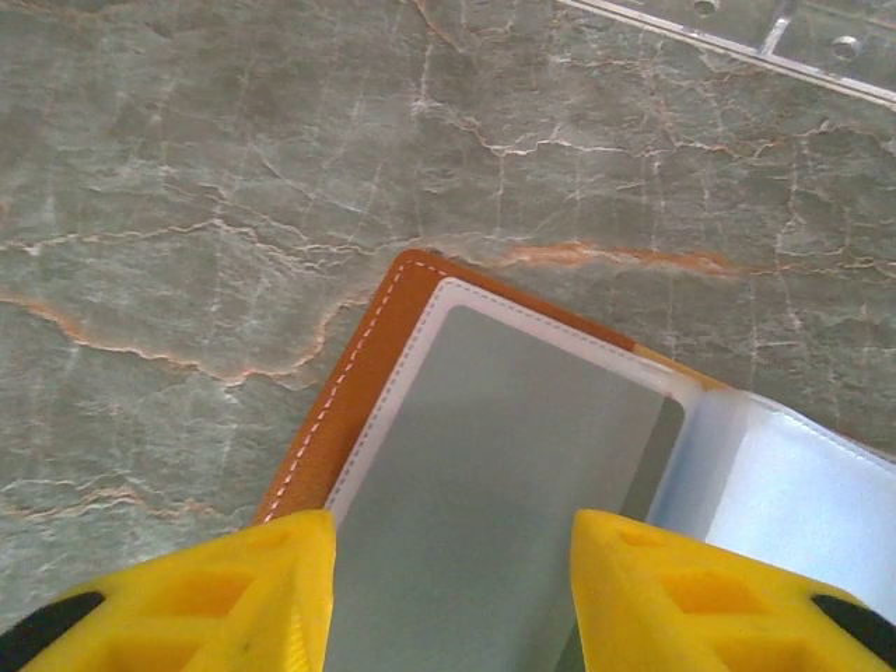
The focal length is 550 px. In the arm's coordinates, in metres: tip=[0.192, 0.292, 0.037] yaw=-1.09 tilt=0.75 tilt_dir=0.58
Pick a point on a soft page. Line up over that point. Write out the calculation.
Soft page: at (490, 448)
Where the gripper would land: (463, 530)
Error right in the picture ≈ 0.006 m
Error up in the picture ≈ 0.016 m
Picture right, in the arm's axes = (cos(yaw), sin(yaw)) = (cos(-1.09), sin(-1.09)) = (0.462, -0.887)
Picture up, in the arm's axes = (-sin(yaw), cos(yaw)) = (0.887, 0.462)
Move = error right × picture right + error up × picture up = 0.006 × (0.462, -0.887) + 0.016 × (0.887, 0.462) = (0.017, 0.002) m
Goal = tip + move = (0.192, 0.292) + (0.017, 0.002) = (0.209, 0.294) m
Length of the move = √(0.017² + 0.002²) = 0.017 m
Lined up to begin with (within 0.02 m)? 0.017 < 0.02, so yes
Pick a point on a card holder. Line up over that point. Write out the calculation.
Card holder: at (329, 422)
Where the gripper would land: (463, 530)
Error right in the picture ≈ -0.030 m
Error up in the picture ≈ 0.022 m
Picture right, in the arm's axes = (cos(yaw), sin(yaw)) = (cos(-1.09), sin(-1.09)) = (0.462, -0.887)
Picture up, in the arm's axes = (-sin(yaw), cos(yaw)) = (0.887, 0.462)
Move = error right × picture right + error up × picture up = -0.030 × (0.462, -0.887) + 0.022 × (0.887, 0.462) = (0.006, 0.037) m
Goal = tip + move = (0.192, 0.292) + (0.006, 0.037) = (0.198, 0.329) m
Length of the move = √(0.006² + 0.037²) = 0.037 m
Lined up to begin with (within 0.02 m)? 0.037 ≥ 0.02, so no
